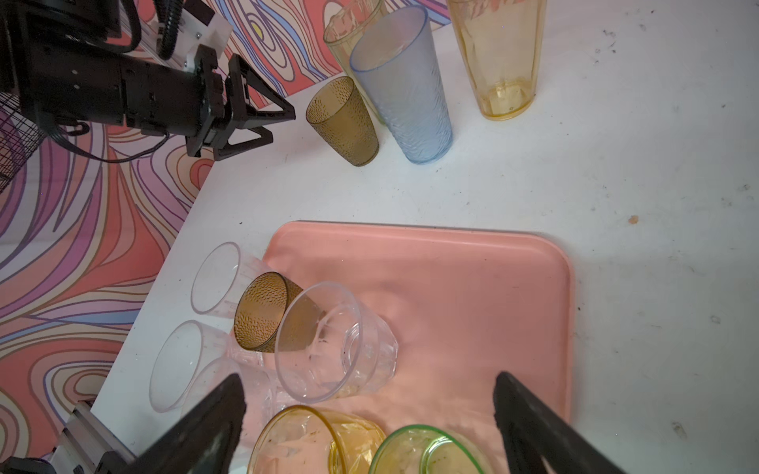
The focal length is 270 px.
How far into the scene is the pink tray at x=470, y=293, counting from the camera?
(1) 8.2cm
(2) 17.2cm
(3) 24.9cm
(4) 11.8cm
(3) 24.9cm
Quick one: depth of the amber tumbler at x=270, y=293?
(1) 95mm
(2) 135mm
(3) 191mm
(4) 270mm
(4) 270mm
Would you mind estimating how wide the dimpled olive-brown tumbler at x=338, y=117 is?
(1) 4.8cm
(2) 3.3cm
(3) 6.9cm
(3) 6.9cm
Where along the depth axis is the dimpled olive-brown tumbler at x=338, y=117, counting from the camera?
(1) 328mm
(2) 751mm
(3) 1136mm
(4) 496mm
(1) 328mm
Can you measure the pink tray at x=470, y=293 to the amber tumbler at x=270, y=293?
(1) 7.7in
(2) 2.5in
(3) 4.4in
(1) 7.7in
